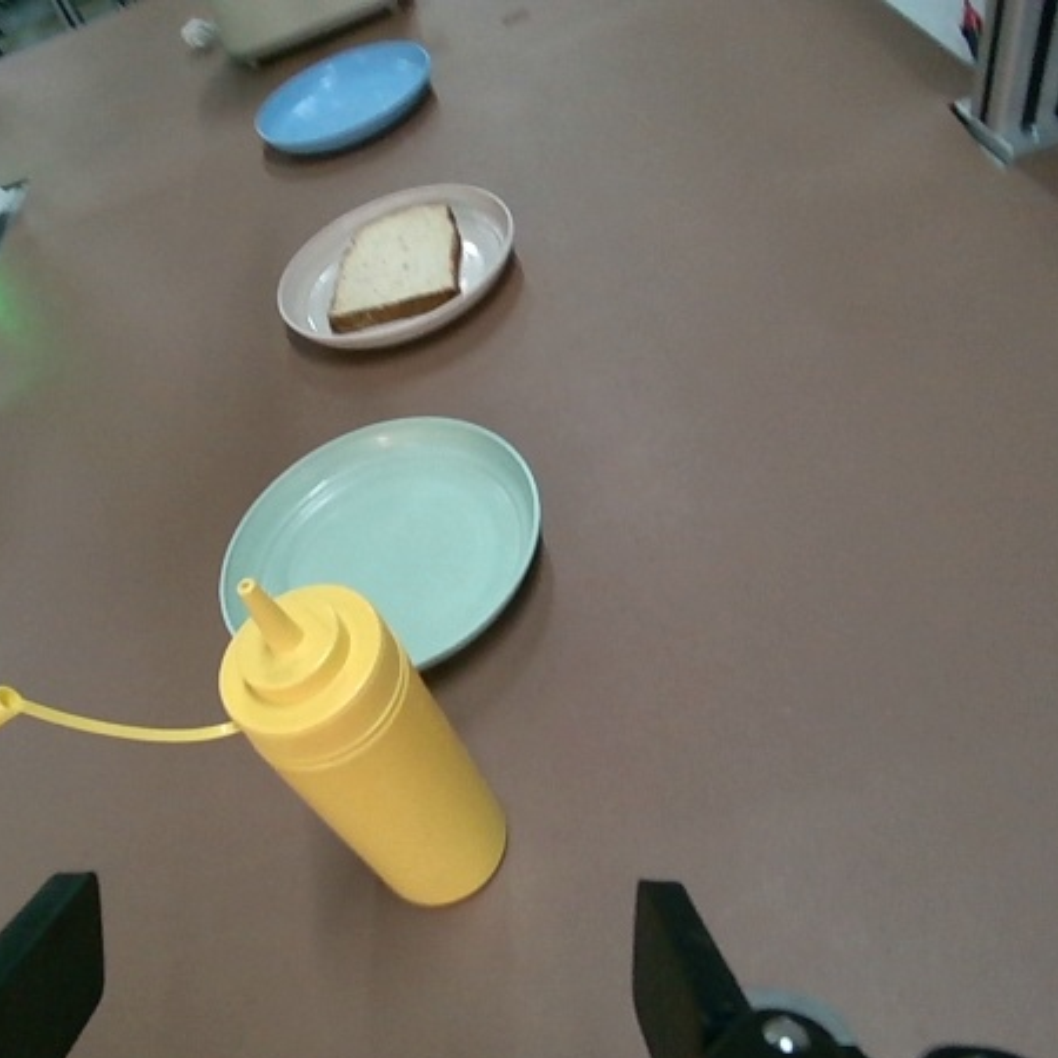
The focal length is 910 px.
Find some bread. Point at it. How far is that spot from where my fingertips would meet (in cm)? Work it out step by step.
Where the fingertips would meet: at (376, 899), depth ≈ 16.4 cm
Bread: at (400, 264), depth ≈ 72.6 cm
Ahead = object depth - fingertip depth = 72.6 - 16.4 = 56.2 cm
Right of the fingertips ≈ -1.7 cm
Down from the fingertips ≈ -30.3 cm
Straight-line distance = √(ahead² + right² + down²) = √(56.2² + (-1.7)² + (-30.3)²) = 63.9 cm
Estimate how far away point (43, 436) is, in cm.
76.2
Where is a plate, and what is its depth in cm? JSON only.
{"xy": [412, 511], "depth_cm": 56.1}
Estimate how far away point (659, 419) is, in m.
0.559
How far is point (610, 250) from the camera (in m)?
0.683
